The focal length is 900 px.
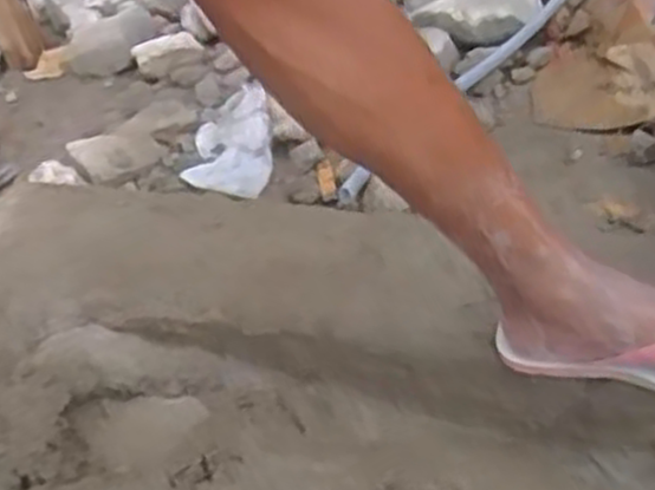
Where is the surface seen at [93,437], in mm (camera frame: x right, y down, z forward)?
(-218, 185, 897)

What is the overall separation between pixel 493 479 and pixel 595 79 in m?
0.60

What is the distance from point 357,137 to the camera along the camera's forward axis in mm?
606

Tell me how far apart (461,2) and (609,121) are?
299 mm

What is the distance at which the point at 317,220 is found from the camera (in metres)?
1.01

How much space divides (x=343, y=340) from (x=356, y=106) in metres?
0.30

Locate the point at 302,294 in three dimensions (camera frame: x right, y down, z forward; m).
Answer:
(-0.023, 0.050, 0.898)

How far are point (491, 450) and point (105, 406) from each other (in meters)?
0.38

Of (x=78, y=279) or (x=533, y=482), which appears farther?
(x=78, y=279)

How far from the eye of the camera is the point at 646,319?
0.67 m

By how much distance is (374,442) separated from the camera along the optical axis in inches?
32.70

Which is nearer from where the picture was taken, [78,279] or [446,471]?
[446,471]

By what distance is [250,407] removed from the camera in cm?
84.3

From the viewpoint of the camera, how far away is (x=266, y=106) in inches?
49.16

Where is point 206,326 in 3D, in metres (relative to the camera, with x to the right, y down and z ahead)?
(-0.114, 0.081, 0.906)

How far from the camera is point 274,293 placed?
91.2 cm

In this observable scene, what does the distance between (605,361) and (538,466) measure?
15.7 centimetres

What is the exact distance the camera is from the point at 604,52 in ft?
3.82

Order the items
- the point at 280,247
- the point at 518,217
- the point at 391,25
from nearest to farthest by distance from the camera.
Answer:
the point at 391,25
the point at 518,217
the point at 280,247

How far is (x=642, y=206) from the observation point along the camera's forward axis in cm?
95.3

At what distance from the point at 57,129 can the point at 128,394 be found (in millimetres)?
593

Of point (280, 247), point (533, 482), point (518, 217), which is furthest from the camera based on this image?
point (280, 247)

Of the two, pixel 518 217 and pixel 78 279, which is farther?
pixel 78 279
